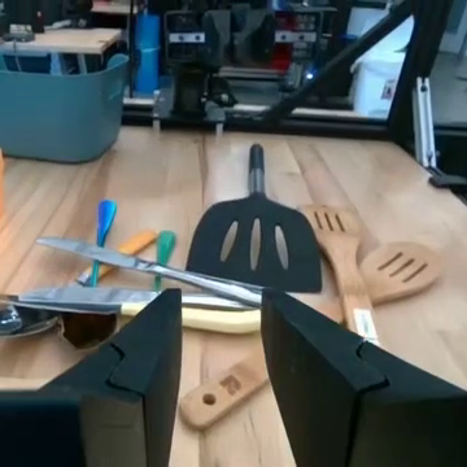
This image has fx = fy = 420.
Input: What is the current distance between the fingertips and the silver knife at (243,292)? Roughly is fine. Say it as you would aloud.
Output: twenty-four centimetres
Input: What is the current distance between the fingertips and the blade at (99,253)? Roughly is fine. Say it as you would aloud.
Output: twenty-seven centimetres
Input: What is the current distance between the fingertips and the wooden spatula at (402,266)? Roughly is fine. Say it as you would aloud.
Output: thirty-five centimetres
